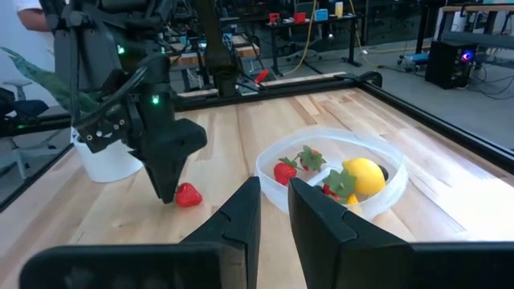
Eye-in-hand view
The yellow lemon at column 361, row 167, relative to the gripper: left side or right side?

Hmm, right.

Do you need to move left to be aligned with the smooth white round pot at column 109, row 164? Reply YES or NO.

YES

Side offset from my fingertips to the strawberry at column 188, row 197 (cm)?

Close to 10 centimetres left.

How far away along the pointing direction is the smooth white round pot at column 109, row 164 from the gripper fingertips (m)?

0.29 metres more.

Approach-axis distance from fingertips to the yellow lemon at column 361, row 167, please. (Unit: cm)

That'd be 19 centimetres.

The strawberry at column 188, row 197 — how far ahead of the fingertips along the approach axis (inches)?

8 inches more.

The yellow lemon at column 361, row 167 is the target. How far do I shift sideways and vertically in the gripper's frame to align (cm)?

The in-plane displacement from the gripper axis to the yellow lemon at column 361, row 167 amounts to 12 centimetres right and 8 centimetres down.

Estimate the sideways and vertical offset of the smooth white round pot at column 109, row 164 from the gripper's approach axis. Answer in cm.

It's 25 centimetres left and 12 centimetres down in the gripper's frame.

